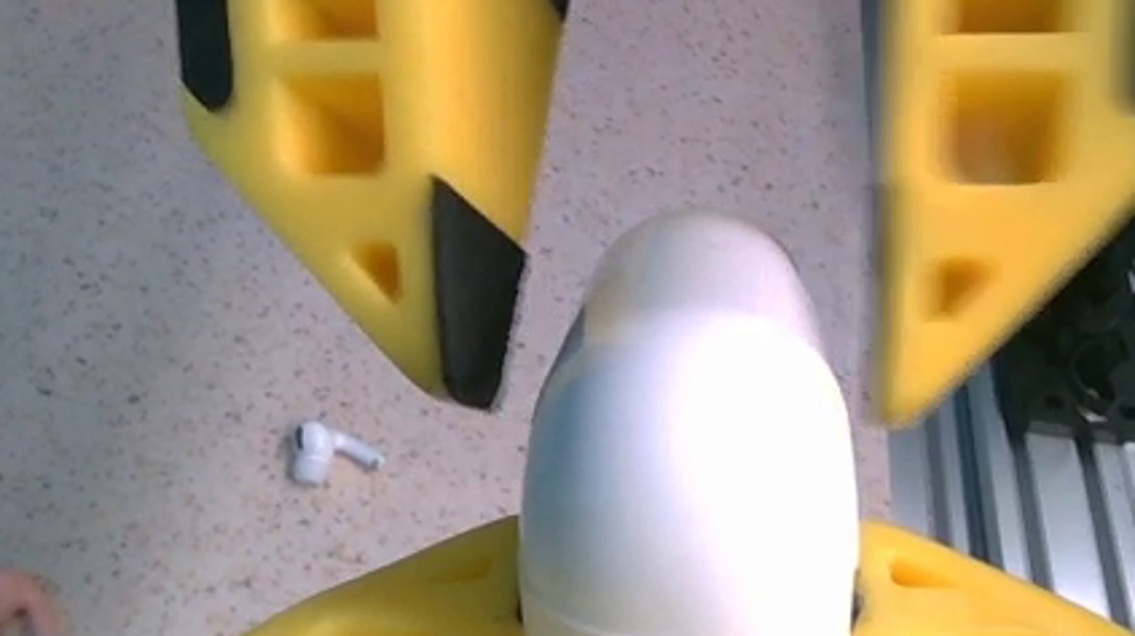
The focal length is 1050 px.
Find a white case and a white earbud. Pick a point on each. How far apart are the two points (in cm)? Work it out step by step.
White case: pixel (693, 419), depth ≈ 6.0 cm
White earbud: pixel (326, 449), depth ≈ 37.1 cm
Offset in the image plane ≈ 14.7 cm
Depth offset = 37.1 − 6.0 = 31.1 cm
Total distance = √(offset in the image plane² + depth offset²) = √(14.7² + 31.1²) = 34.4 cm
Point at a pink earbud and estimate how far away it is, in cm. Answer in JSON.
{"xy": [9, 607], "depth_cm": 32.3}
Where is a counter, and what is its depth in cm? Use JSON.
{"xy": [36, 97], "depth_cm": 47.4}
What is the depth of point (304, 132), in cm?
10.1
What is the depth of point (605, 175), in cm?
49.4
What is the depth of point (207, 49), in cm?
10.0
